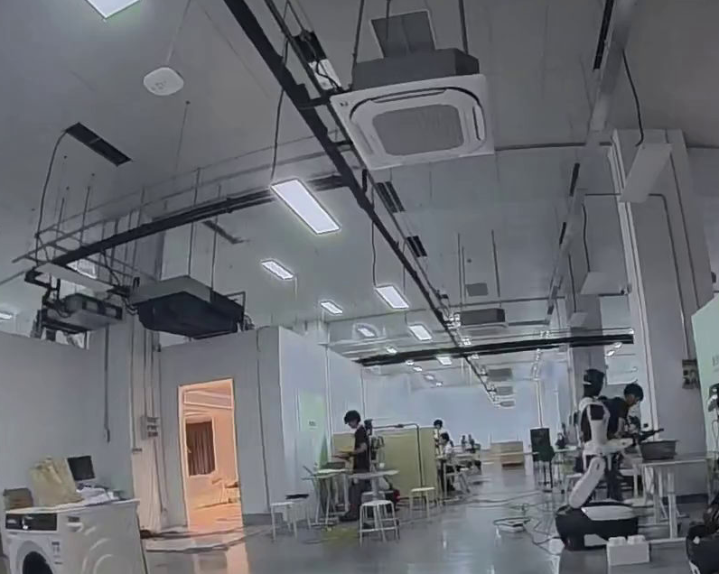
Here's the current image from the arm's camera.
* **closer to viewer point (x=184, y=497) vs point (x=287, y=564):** point (x=287, y=564)
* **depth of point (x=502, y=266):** 8.67 m
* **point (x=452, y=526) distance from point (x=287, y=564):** 2.05 m
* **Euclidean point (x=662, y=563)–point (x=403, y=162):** 3.63 m
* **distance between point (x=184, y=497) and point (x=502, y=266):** 6.29 m
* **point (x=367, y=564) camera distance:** 4.09 m
